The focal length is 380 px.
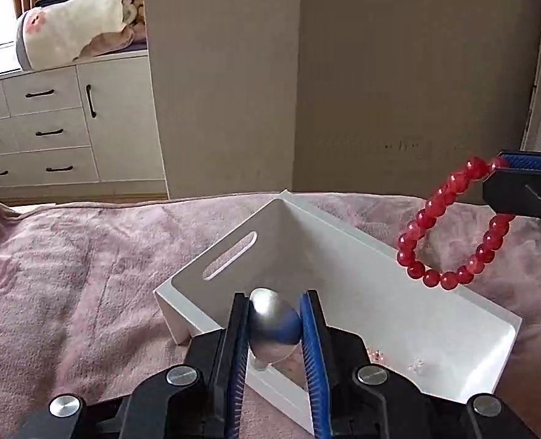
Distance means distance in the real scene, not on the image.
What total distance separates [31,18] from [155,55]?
669mm

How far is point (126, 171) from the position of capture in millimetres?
1450

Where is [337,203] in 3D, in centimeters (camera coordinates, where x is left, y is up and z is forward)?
(-9.9, 2.3, 55.2)

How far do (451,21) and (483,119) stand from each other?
375 millimetres

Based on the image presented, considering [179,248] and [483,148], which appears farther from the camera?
[483,148]

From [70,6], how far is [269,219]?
1177 mm

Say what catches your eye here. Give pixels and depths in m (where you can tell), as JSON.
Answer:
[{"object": "white box", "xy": [203, 296]}, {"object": "silver pearl-like bead", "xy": [271, 323], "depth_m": 0.112}, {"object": "beige wall", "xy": [389, 0], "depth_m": 0.858}, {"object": "red bracelet", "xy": [441, 239]}]

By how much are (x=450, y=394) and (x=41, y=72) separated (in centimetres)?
150.2

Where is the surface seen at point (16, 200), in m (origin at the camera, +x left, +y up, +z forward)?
(1.178, 0.084, 1.478)

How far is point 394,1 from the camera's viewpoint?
86.0 cm

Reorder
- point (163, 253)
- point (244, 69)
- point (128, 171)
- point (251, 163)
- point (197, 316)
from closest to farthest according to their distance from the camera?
point (197, 316), point (163, 253), point (244, 69), point (251, 163), point (128, 171)

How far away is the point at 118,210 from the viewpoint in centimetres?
56.4

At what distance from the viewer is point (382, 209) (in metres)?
0.544

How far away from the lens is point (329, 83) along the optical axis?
100.5cm

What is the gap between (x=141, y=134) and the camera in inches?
53.05

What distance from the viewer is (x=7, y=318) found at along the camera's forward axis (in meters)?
0.369

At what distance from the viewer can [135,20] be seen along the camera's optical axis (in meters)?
1.156

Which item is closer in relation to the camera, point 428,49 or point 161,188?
point 428,49
